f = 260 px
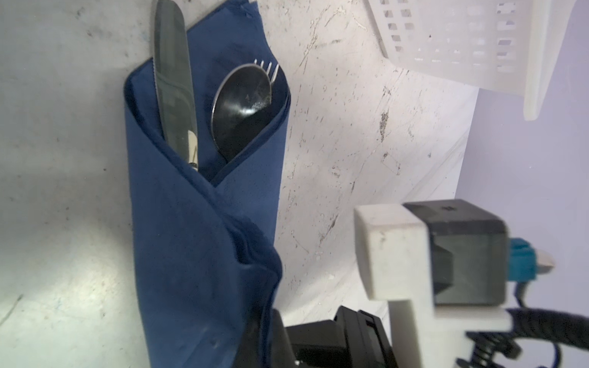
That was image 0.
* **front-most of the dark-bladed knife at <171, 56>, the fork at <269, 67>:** the dark-bladed knife
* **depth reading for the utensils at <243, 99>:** 13 cm
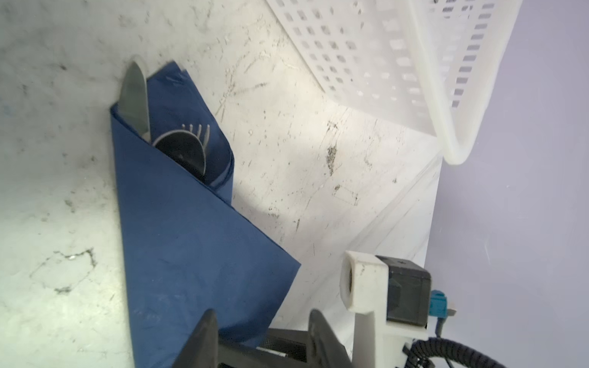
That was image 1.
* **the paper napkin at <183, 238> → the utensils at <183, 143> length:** 5 cm
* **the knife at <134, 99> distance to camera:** 12 cm
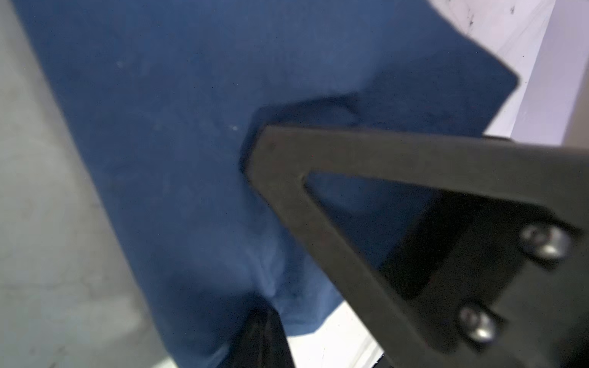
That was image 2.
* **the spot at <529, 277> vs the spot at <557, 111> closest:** the spot at <529, 277>
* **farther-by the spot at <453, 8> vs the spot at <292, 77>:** 10 cm
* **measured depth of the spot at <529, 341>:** 6 cm
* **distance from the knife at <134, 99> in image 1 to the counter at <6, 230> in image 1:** 8 cm
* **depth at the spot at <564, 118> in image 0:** 49 cm
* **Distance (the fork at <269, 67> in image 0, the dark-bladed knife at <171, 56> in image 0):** 6 cm
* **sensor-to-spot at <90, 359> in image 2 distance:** 7 cm
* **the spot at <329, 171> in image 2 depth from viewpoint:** 6 cm
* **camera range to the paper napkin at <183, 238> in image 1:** 15 cm
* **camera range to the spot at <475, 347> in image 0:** 11 cm
